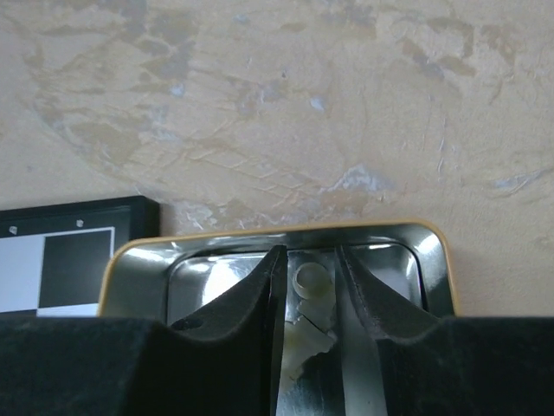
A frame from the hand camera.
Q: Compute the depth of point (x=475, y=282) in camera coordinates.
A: 0.155 m
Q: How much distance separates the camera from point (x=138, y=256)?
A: 0.159 m
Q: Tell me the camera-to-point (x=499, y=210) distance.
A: 0.161 m
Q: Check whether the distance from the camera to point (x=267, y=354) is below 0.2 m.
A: yes
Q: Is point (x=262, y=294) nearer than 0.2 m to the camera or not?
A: yes
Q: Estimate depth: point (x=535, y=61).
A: 0.177 m
